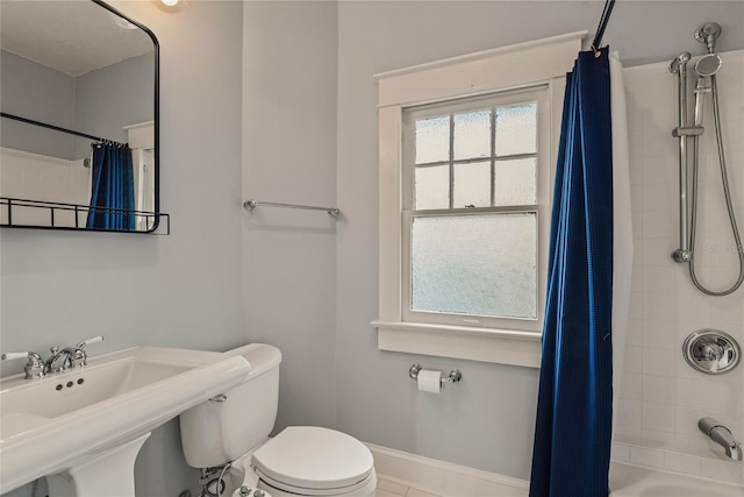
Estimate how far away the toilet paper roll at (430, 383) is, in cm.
167.3
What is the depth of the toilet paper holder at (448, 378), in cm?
171.8
